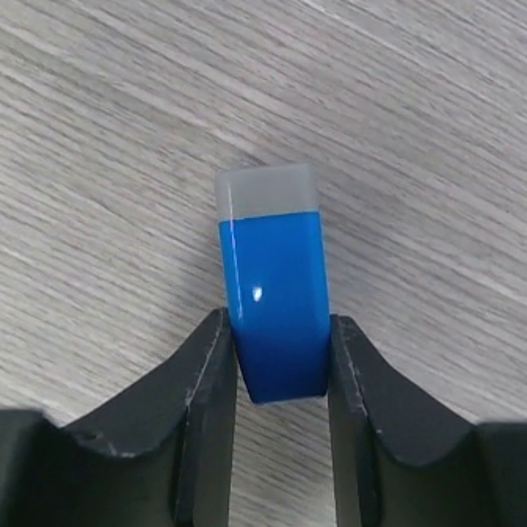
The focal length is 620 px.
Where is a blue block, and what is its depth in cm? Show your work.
Position in the image: (270, 217)
Edges: (264, 169), (286, 398)
Apparent size = √((286 - 264)² + (398 - 169)²) = 230 px
Real size ≈ 4.8 cm
Depth = focal length × real size / apparent size = 620 × 4.8 / 230 = 12.9 cm
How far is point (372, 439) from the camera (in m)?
0.078
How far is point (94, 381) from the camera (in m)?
0.164
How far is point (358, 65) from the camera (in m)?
0.174
